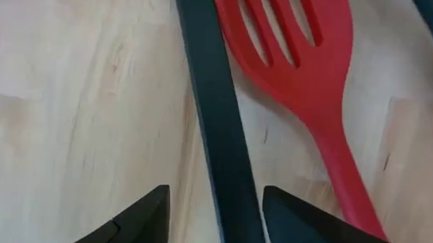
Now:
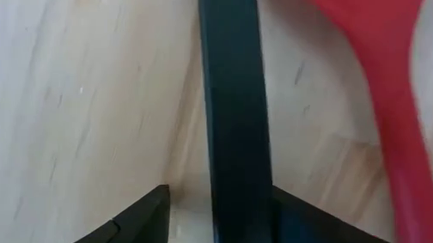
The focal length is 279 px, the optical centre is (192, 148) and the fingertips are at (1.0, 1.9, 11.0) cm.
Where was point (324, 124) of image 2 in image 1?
[291, 170]
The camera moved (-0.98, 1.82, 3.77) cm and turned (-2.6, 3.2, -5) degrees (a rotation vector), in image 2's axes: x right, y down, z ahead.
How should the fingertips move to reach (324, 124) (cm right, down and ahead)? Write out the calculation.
Same point in image 1: (291, 170)
Lens distortion: small
Corrected for the turn = (291, 170) rotated by (2.6, -3.2, 5) degrees = (272, 165)
Disparity in x = 272 - 324 = -52 px
Pixels from centre = 272 - 192 = 80 px
Depth = (focal length * move right - pixels from centre * move ahead) / disparity = (279 * (-0.98) - 80 * 3.77) / (-52) = (-273.42 - 301.6) / (-52) = -575.02 / (-52) = 11.1 cm
Right of the camera = (x - centre x) * depth / focal length = (324 - 192) * 11.1 / 279 = 5.3 cm
Down from the camera = (y - centre y) * depth / focal length = (124 - 148) * 11.1 / 279 = -1.0 cm
From the fingertips = (right, down, depth) - fingertips = (5.3, -1.0, 11.1) - (1.0, 1.9, 11.0) = (4.3, -2.9, 0.1) cm
Is that point where the fingertips would close? no
